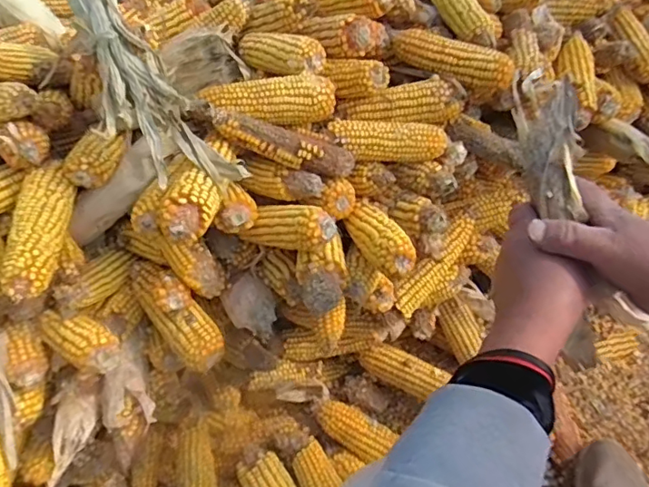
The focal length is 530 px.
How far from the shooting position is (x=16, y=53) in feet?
2.050

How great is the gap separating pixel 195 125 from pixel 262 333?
25.8 cm

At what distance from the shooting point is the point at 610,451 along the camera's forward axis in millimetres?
706

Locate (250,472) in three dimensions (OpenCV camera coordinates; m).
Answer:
(-0.095, 0.295, 0.737)

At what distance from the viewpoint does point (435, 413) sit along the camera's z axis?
326 millimetres

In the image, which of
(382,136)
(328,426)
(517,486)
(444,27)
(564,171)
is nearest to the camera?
(517,486)

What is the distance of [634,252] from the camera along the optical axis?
343mm

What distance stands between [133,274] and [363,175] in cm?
32.4

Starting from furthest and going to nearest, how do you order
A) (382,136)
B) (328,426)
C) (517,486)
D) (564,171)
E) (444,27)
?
(328,426), (444,27), (382,136), (564,171), (517,486)

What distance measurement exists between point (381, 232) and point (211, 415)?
42.7 cm

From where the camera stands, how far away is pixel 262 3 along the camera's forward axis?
65.1 centimetres

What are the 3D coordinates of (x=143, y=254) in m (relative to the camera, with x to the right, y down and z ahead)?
(-0.235, 0.012, 0.719)

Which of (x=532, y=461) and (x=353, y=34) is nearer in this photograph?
(x=532, y=461)

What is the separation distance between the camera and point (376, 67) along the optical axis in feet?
2.006

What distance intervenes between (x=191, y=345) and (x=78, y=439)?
0.557ft

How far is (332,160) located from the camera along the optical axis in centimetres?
60.1

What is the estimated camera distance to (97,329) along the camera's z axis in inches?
23.63

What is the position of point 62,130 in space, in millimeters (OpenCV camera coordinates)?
(-312, -137, 644)

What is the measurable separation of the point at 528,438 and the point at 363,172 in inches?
15.44

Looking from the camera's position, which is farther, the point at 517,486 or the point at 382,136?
the point at 382,136

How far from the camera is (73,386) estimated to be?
2.254 ft

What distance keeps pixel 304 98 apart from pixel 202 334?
0.295 metres

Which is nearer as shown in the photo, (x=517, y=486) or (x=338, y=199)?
(x=517, y=486)
